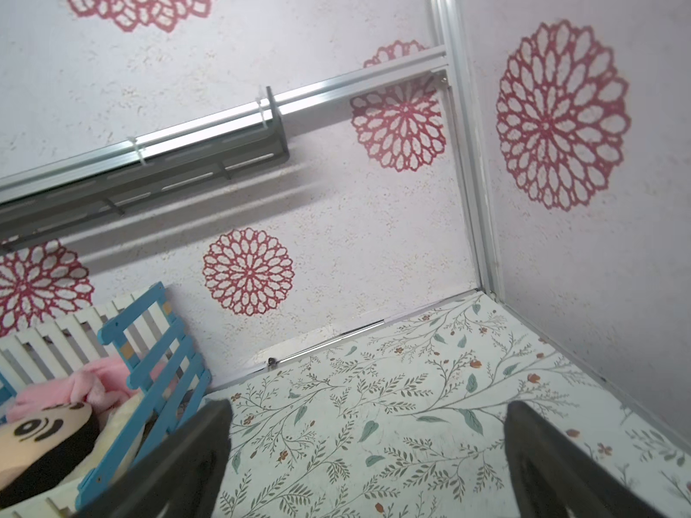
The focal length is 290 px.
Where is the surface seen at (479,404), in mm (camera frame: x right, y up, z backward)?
(168, -169, -355)

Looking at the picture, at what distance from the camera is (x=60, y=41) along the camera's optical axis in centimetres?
45.6

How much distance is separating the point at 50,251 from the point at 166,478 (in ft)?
2.19

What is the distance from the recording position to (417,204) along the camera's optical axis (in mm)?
580

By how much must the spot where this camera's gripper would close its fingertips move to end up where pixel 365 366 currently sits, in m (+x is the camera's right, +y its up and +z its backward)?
(0.028, -0.119, -0.395)

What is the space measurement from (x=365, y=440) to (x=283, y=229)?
1.204 ft

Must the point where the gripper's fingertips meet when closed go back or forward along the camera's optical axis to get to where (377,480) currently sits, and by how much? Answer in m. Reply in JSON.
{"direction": "forward", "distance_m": 0.224}

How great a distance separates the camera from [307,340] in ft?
2.07

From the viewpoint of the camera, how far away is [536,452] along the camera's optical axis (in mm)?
78

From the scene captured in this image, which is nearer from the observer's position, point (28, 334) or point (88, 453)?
point (88, 453)

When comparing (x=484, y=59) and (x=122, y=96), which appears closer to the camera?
(x=484, y=59)

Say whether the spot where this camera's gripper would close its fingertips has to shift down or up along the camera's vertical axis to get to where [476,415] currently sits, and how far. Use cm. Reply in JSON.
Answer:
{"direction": "down", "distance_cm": 12.6}

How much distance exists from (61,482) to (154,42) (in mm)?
572

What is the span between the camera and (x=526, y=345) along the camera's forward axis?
1.333ft

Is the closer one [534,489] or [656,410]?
[534,489]

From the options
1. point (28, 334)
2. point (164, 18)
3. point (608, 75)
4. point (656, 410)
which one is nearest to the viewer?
point (608, 75)

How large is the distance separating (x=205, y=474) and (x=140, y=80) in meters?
0.58

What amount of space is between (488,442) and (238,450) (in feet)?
1.10

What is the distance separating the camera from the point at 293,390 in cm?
49.8

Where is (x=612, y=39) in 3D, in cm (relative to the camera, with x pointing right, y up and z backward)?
(24.7, 18.9, -24.7)

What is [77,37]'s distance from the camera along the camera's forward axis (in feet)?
1.50

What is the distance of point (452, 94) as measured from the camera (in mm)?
487

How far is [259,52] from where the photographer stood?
482mm

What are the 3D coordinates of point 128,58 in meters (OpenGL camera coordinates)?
(-0.335, 0.292, -0.470)

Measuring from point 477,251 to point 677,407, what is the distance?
0.34 meters

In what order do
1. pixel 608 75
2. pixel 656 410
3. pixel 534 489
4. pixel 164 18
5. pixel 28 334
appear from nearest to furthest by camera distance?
pixel 534 489, pixel 608 75, pixel 656 410, pixel 164 18, pixel 28 334

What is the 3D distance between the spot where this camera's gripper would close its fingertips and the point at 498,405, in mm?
328
